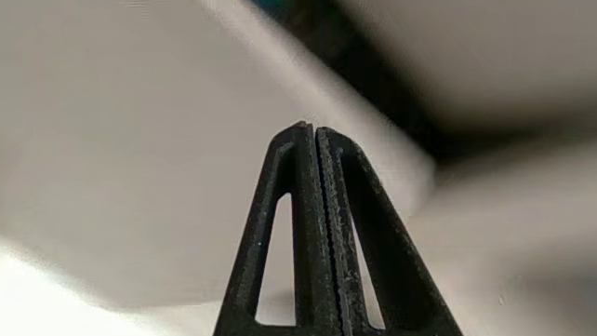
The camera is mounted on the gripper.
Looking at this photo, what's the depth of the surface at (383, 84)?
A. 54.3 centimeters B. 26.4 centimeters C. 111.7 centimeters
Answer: B
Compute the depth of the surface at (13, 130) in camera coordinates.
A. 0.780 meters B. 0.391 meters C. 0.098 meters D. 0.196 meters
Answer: B
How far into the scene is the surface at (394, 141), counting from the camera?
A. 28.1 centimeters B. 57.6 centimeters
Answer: A
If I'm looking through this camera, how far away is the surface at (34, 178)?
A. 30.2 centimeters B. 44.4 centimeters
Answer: B
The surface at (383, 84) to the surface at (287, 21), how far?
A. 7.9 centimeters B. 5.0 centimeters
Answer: B
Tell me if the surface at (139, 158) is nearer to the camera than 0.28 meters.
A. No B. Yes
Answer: A
